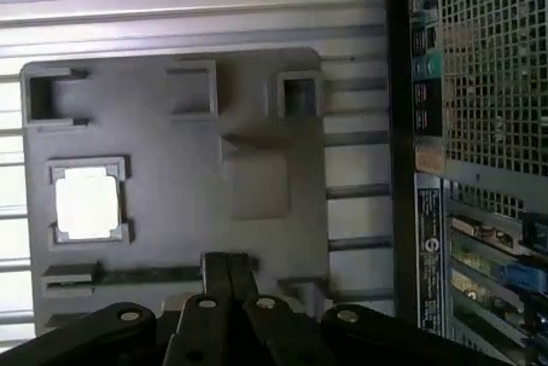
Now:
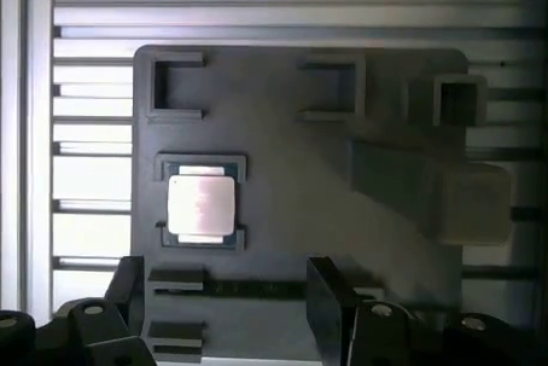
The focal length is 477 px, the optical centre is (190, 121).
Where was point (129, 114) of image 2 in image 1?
[20, 125]
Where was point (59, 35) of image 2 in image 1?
out of view
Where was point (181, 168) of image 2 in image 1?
[67, 172]
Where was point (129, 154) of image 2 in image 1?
[22, 162]
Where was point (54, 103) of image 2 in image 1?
out of view
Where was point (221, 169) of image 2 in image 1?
[103, 170]
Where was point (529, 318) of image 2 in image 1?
[389, 281]
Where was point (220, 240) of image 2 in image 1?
[107, 235]
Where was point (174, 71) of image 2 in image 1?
[57, 84]
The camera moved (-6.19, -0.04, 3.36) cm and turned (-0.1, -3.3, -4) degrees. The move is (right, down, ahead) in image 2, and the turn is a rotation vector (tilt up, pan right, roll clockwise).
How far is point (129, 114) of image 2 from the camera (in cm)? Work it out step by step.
Match in image 1: (20, 125)
Lens distortion: small
Corrected for the turn = (20, 125) rotated by (0.1, 3.3, 4) degrees = (51, 113)
Shift in x = 51 - 129 = -78 px
Pixels from centre = 51 - 190 = -139 px
Depth = (focal length × move right - pixels from centre × move ahead) / shift = (477 × (-6.19) - (-139) × 3.36) / (-78) = (-2952.63 - (-467.04)) / (-78) = -2485.59 / (-78) = 31.9 cm
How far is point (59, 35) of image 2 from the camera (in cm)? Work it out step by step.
Match in image 1: out of view, so can't triangulate
Depth by eye ≈ 32.2 cm
